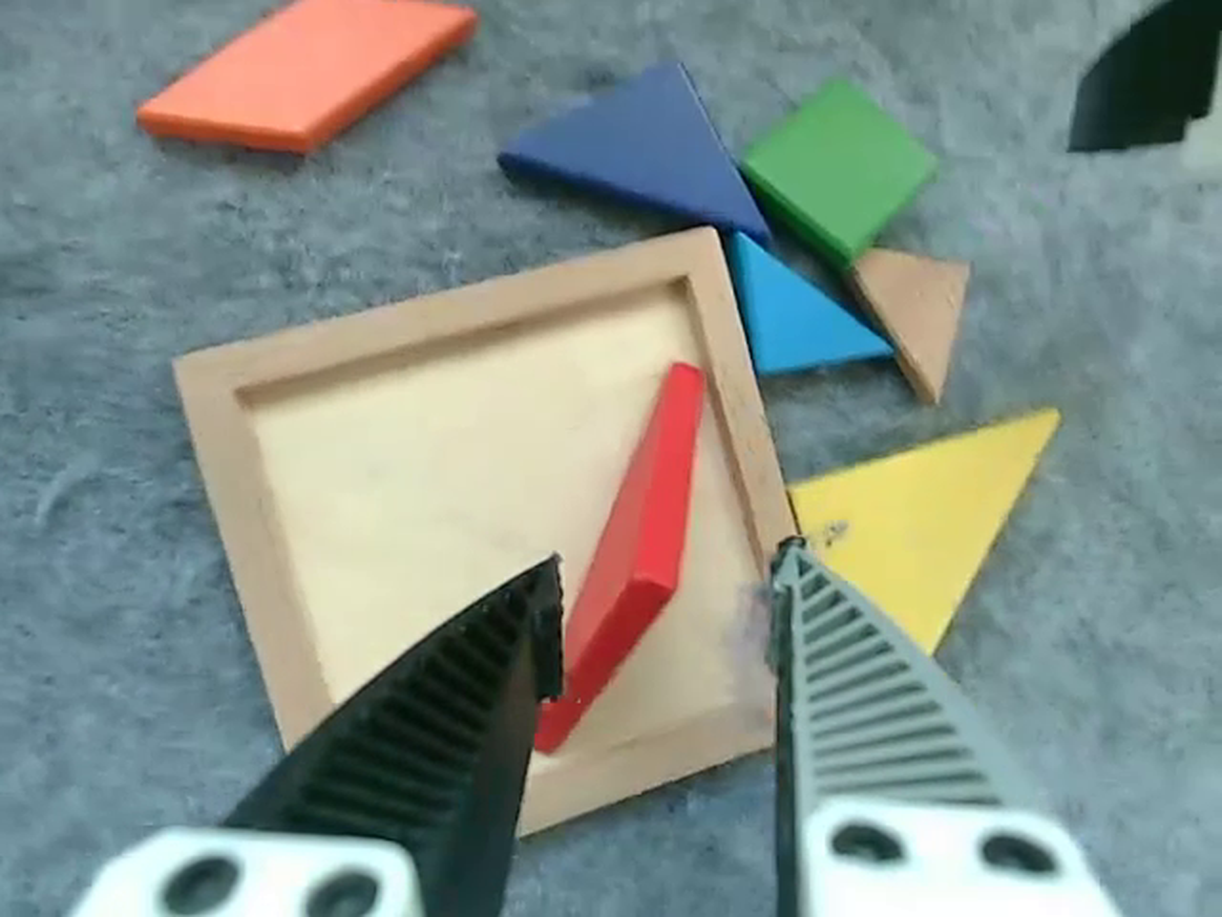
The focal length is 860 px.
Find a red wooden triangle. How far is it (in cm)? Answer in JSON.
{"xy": [640, 535], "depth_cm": 15.5}
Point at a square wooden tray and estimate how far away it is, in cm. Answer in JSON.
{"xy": [222, 459], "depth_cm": 17.9}
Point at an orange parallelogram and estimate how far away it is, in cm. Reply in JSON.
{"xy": [308, 67], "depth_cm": 18.3}
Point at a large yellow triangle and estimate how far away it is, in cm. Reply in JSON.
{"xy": [927, 514], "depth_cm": 20.2}
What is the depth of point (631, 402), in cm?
19.7
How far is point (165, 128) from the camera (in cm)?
18.2
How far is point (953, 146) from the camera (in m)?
0.217
